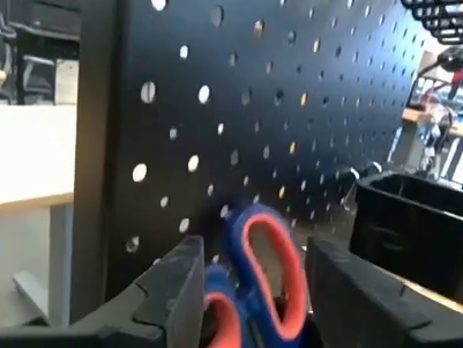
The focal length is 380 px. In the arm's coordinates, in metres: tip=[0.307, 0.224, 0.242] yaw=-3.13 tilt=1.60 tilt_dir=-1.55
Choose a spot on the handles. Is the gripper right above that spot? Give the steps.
Handles: at (259, 284)
Where the gripper would land: below the image
Error right in the image ≈ 0.011 m
Error up in the image ≈ 0.045 m
Image right, in the arm's axes = (cos(yaw), sin(yaw)) = (cos(-3.13), sin(-3.13)) = (-1.000, -0.012)
Image up, in the arm's axes = (-sin(yaw), cos(yaw)) = (0.012, -1.000)
Move = error right × image right + error up × image up = 0.011 × (-1.000, -0.012) + 0.045 × (0.012, -1.000) = (-0.010, -0.045) m
Goal = tip + move = (0.307, 0.224) + (-0.010, -0.045) = (0.297, 0.179) m
Length of the move = √((-0.010)² + (-0.045)²) = 0.046 m
Lined up (within 0.02 m)? 0.046 ≥ 0.02, so no
